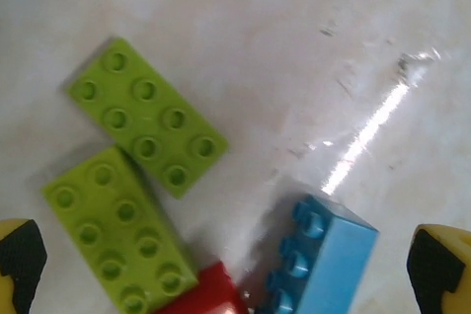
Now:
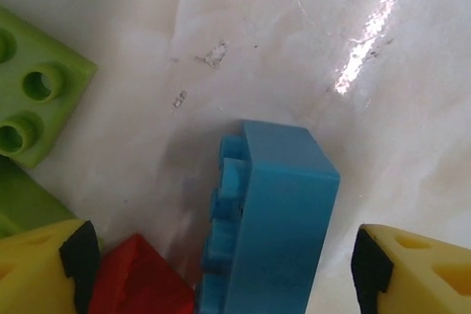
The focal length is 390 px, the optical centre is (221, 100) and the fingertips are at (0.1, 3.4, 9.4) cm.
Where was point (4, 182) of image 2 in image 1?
[156, 204]
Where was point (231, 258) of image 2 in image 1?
[307, 275]
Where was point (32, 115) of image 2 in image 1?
[185, 164]
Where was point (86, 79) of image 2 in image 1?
[221, 150]
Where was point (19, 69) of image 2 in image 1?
[186, 135]
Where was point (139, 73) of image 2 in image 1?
[253, 152]
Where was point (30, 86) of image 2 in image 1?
[190, 146]
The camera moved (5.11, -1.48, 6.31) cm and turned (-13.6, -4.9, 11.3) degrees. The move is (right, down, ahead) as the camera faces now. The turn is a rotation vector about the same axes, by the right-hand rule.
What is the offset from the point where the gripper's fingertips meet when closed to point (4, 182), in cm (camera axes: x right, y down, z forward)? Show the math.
Match in image 1: (156, 204)
Lens distortion: small
With the camera's turn undone = (156, 204) rotated by (13.6, 4.9, -11.3) degrees = (203, 116)
Parallax in x = 203 - 4 = 199 px
Pixels from centre = 203 - 221 = -18 px
Depth = (focal length * move right - pixels from centre * move ahead) / parallax = (390 * 5.11 - (-18) * 6.31) / 199 = (1992.9 - (-113.58)) / 199 = 2106.48 / 199 = 10.6 cm
Right of the camera = (x - centre x) * depth / focal length = (4 - 221) * 10.6 / 390 = -5.9 cm
Down from the camera = (y - centre y) * depth / focal length = (182 - 100) * 10.6 / 390 = 2.2 cm
Offset = (right, down, depth) - fingertips = (-5.9, 2.2, 10.6) - (0.1, 3.4, 9.4) = (-6.0, -1.2, 1.2) cm
Between the fingers? no
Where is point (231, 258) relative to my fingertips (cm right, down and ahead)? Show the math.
Match in image 1: (307, 275)
Lens distortion: small
With the camera's turn undone = (307, 275) rotated by (13.6, 4.9, -11.3) degrees = (358, 154)
Parallax in x = 358 - 231 = 127 px
Pixels from centre = 358 - 221 = 137 px
Depth = (focal length * move right - pixels from centre * move ahead) / parallax = (390 * 5.11 - 137 * 6.31) / 127 = (1992.9 - 864.47) / 127 = 1128.43 / 127 = 8.9 cm
Right of the camera = (x - centre x) * depth / focal length = (231 - 221) * 8.9 / 390 = 0.2 cm
Down from the camera = (y - centre y) * depth / focal length = (258 - 100) * 8.9 / 390 = 3.6 cm
Offset = (right, down, depth) - fingertips = (0.2, 3.6, 8.9) - (0.1, 3.4, 9.4) = (0.1, 0.2, -0.5) cm
Between the fingers? yes
